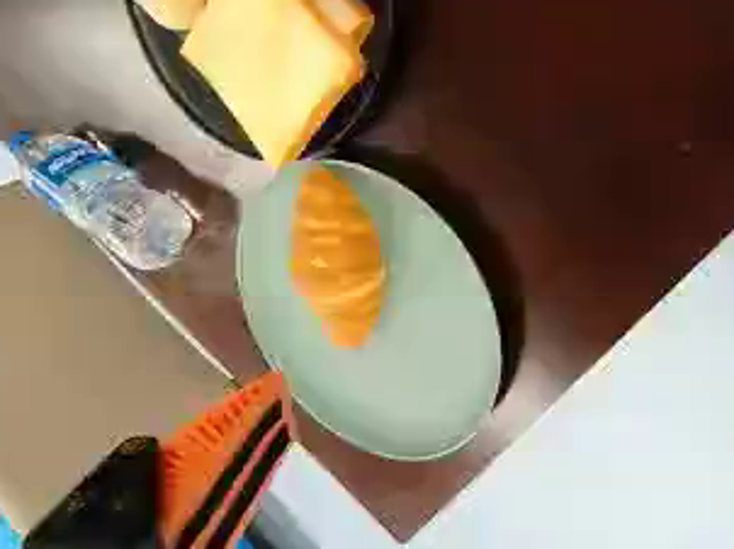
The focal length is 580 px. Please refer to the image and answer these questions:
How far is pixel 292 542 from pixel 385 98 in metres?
2.23

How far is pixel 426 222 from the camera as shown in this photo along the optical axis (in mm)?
416

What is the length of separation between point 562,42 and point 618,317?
0.18 m

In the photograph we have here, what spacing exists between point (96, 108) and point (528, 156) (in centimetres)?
45.4

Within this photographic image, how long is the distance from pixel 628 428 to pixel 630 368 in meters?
0.16

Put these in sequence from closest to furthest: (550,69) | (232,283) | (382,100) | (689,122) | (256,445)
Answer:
(256,445), (689,122), (550,69), (382,100), (232,283)

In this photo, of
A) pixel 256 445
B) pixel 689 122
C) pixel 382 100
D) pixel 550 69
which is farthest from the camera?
pixel 382 100

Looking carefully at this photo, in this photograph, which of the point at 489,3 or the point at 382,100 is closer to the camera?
the point at 489,3

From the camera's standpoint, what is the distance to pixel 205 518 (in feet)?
0.49

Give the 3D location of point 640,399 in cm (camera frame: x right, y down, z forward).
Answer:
(59.1, 28.0, 119.4)

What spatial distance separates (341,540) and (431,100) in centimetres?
201.9

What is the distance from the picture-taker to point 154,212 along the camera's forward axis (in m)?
0.59

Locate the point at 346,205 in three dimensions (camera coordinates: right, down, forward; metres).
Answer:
(-0.013, -0.051, 0.447)

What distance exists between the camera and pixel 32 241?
3.157ft

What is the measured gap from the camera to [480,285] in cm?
40.3

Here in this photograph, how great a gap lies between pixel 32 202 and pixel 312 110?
2.339 feet

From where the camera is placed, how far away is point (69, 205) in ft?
1.98

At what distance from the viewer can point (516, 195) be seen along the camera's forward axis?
0.38 m

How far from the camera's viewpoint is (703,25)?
0.27m

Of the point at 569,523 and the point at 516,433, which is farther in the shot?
the point at 569,523

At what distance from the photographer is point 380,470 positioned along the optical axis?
0.58 meters

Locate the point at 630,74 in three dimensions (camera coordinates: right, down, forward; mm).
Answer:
(146, -113, 299)
